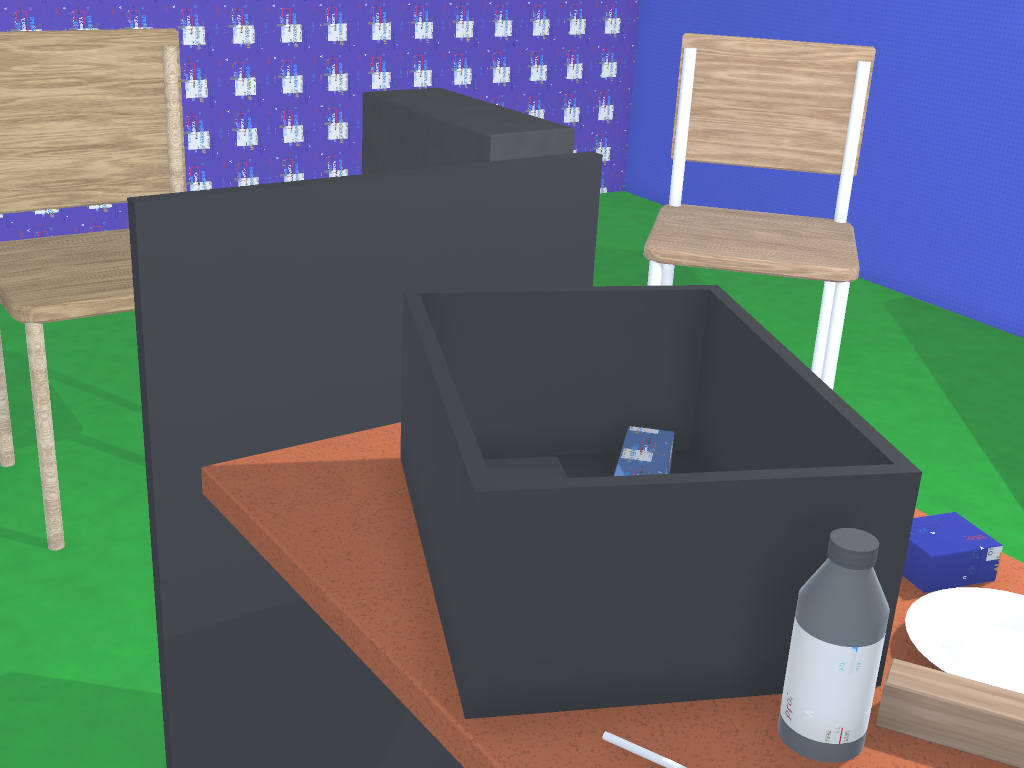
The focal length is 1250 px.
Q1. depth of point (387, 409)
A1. 139.3 cm.

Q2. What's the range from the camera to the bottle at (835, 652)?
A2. 77.7 cm.

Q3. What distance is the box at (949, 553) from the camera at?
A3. 100.2 cm.

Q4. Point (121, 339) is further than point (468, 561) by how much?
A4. 241.9 cm.

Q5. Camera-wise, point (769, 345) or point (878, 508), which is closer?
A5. Point (878, 508).

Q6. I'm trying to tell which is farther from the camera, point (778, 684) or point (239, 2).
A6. Point (239, 2).

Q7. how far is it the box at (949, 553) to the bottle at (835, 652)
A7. 27.2 cm.

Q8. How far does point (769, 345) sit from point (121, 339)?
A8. 250.0 cm.

